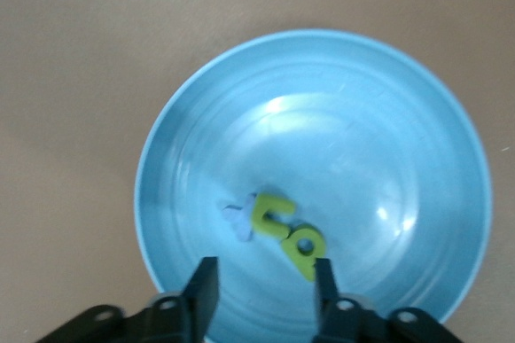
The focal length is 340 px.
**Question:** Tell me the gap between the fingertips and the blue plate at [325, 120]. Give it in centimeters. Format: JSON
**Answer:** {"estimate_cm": 10.1}

